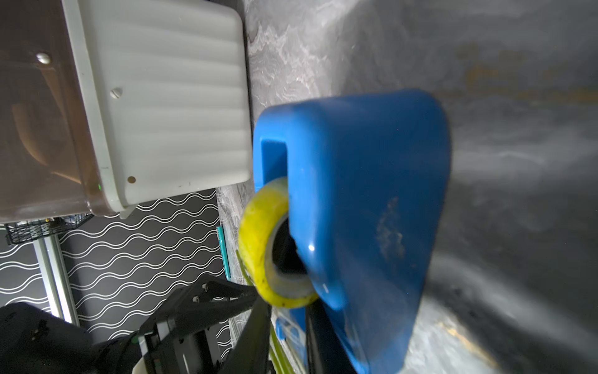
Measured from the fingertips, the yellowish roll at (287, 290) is 1.1 in away.
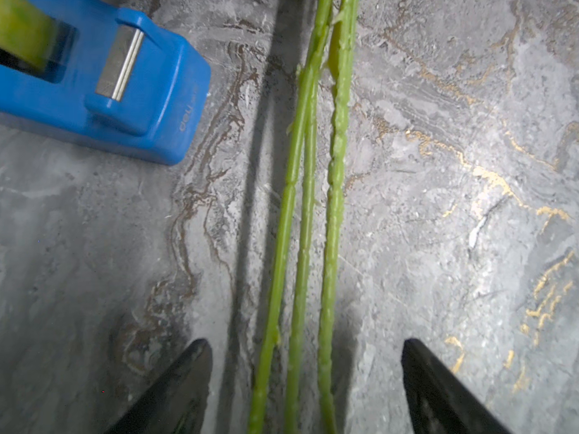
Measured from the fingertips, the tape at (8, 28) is 5.4 in away.
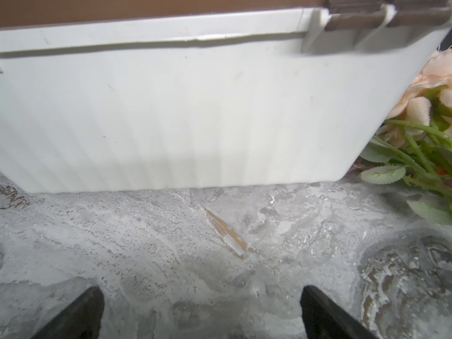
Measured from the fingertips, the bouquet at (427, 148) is 7.8 in away.
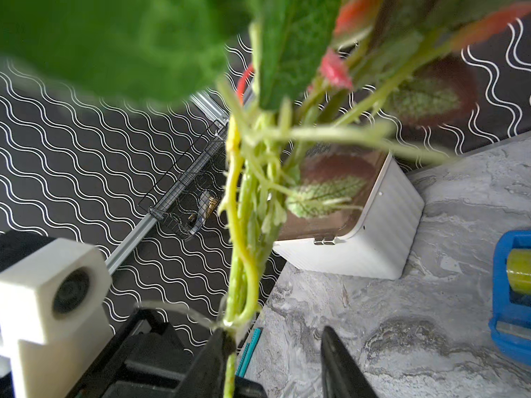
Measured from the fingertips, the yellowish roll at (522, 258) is 10.9 in away.
